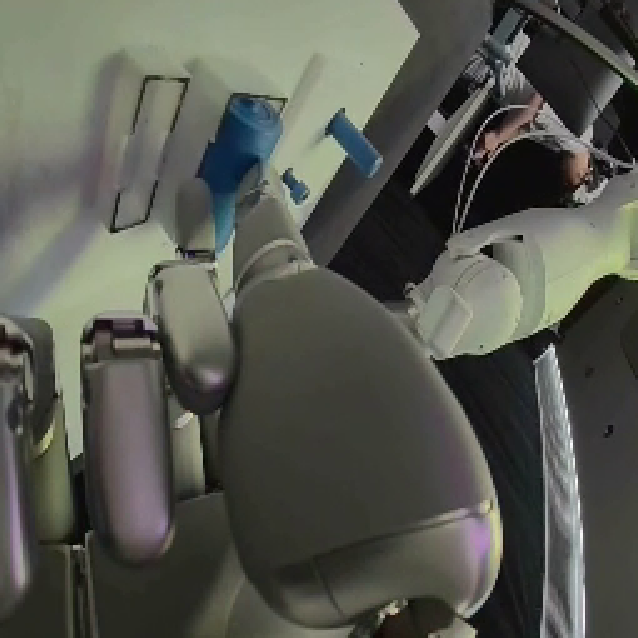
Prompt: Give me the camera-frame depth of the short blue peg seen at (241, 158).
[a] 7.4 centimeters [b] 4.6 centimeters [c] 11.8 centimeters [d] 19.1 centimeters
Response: c

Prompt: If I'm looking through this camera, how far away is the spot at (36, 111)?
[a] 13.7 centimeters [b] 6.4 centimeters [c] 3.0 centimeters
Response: b

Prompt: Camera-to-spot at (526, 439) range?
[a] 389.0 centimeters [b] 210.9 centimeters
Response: b

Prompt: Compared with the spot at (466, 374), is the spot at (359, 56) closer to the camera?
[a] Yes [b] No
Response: a

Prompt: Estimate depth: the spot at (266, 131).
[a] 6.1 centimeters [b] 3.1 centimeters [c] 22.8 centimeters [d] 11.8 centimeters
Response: d

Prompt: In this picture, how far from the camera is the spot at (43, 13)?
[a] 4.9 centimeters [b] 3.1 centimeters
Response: a

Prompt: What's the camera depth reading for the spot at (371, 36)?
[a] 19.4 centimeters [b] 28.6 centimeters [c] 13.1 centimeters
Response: a

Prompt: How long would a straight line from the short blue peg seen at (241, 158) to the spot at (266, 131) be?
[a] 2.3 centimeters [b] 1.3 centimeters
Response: b

